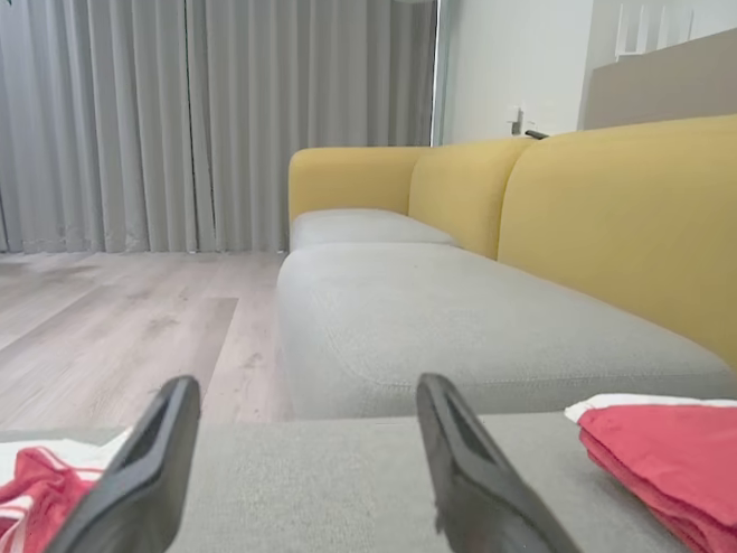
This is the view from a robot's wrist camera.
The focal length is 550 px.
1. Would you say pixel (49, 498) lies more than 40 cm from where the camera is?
no
